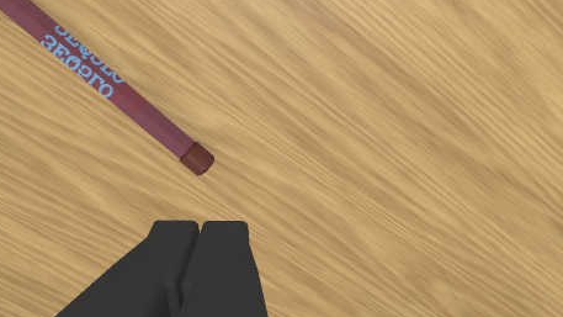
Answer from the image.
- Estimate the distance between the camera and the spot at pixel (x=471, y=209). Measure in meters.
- Roughly 0.193 m
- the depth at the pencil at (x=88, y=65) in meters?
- Roughly 0.170 m
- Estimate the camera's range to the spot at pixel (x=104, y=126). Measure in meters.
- Roughly 0.189 m
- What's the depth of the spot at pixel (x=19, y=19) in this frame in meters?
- Roughly 0.165 m
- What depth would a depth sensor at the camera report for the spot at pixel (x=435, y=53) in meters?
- Roughly 0.167 m
